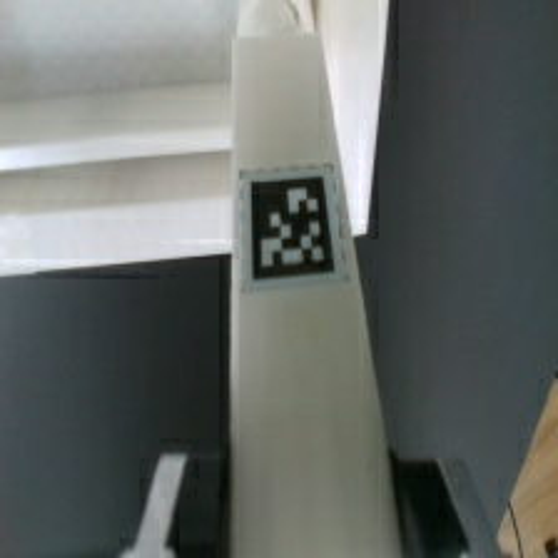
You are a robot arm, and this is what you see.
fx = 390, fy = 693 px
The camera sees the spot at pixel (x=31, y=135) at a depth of 0.184 m.
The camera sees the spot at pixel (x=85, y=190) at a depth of 0.196 m.
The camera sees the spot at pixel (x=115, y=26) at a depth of 0.185 m.
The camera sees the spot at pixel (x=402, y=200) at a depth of 0.234 m.
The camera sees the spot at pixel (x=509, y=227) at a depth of 0.247 m.
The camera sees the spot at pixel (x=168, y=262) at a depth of 0.243 m.
